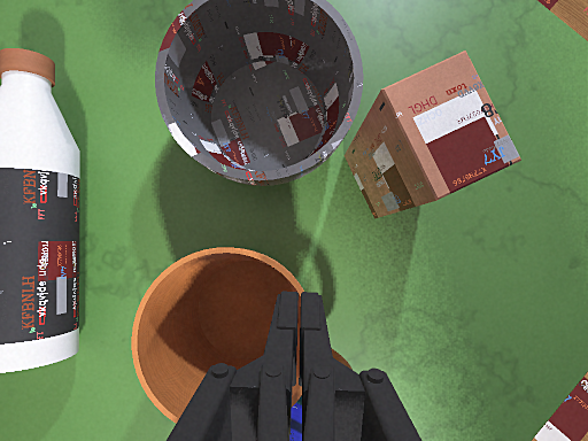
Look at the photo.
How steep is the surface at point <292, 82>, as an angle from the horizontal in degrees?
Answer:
0°.
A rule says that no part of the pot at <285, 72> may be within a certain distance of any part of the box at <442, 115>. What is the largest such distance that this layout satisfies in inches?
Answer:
0.2 in.
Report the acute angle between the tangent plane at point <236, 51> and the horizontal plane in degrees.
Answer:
72°.
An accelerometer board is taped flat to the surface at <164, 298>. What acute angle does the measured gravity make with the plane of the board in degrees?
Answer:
4°.
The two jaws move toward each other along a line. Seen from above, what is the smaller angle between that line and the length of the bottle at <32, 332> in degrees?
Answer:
87°.
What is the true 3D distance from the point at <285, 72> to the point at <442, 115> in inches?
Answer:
5.9 in.
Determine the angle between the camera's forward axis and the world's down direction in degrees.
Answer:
3°.
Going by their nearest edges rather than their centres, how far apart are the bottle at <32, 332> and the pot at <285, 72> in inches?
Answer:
2.7 in.
